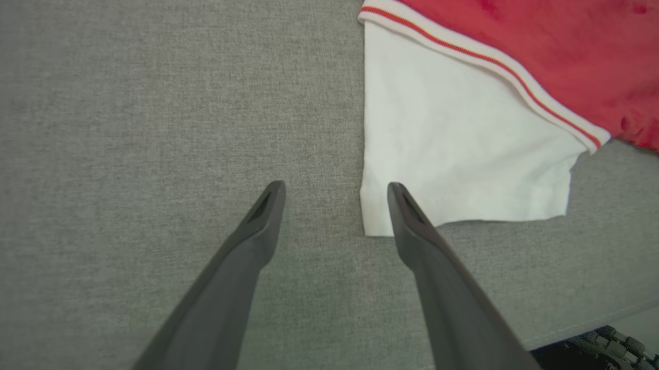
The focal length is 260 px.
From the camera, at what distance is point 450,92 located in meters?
0.142

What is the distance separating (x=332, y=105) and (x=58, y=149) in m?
0.129

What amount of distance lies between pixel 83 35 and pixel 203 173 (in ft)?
0.320

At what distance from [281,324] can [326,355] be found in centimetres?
2.6

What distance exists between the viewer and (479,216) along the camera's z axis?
13.2 cm

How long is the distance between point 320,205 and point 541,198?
127mm

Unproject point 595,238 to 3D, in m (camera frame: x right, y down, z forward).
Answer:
(0.167, 0.034, 0.152)

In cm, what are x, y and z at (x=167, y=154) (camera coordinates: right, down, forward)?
(-7.5, -1.4, 11.5)

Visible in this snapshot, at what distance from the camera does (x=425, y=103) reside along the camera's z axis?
13.9 centimetres

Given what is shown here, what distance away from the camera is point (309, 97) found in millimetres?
130

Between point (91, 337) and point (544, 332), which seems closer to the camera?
point (91, 337)

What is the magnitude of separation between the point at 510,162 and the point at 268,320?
0.150 meters

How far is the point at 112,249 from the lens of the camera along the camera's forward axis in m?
0.108

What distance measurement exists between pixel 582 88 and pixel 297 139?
7.15 inches

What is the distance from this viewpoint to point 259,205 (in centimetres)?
9.2

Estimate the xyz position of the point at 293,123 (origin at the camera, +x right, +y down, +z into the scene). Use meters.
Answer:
(-0.018, -0.031, 0.127)

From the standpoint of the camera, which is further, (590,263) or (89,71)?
(590,263)

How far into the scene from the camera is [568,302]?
14.9cm

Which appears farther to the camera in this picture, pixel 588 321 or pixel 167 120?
pixel 588 321

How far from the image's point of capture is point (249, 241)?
76mm

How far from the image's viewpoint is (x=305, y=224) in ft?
0.401
